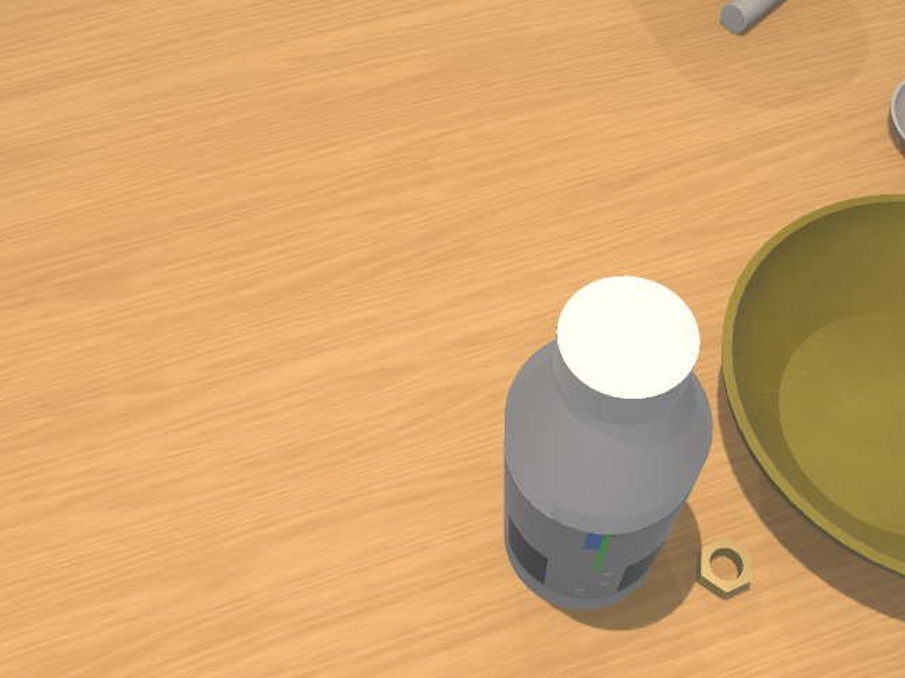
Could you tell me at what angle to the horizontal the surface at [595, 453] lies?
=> 64°
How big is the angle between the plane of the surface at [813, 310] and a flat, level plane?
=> 45°
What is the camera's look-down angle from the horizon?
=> 60°
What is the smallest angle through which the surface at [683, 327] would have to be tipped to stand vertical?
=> 90°
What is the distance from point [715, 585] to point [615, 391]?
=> 13 cm
